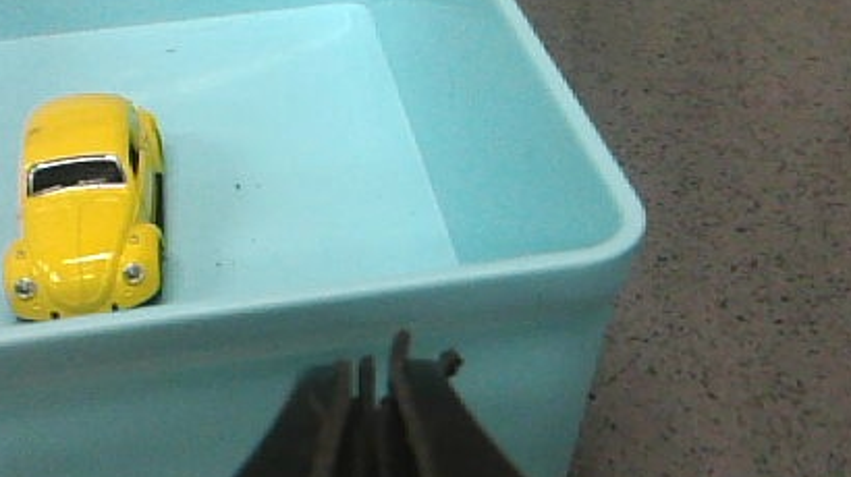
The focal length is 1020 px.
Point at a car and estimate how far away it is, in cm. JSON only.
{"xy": [86, 258], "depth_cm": 30.1}
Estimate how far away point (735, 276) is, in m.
0.321
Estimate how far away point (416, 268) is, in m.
0.327
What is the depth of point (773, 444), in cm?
26.9
